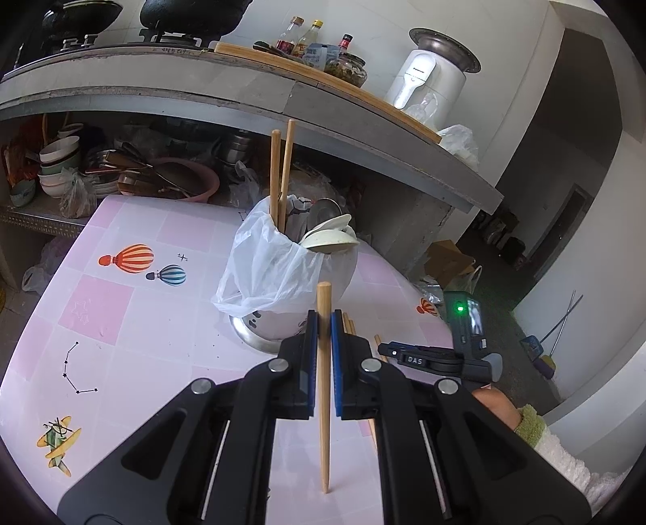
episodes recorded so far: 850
depth from camera for the holder seen at column 290, row 258

21.5 centimetres

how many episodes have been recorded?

850 episodes

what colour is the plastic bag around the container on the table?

The bag is white.

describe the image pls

A gripper holds a wooden stick upright over a pink patterned tablecloth in a kitchen, with a bag-covered container of sticks and utensils behind it and a second hand-held device to the right.

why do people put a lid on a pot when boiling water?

The lid traps heat and steam, so the water boils faster and uses less energy.

depth of the surface at column 154, row 148

56.5 centimetres

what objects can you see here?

Wooden sticks, a container wrapped in a plastic bag, a ladle, stacked bowls, bottles, a jar, pans and a black gripper.

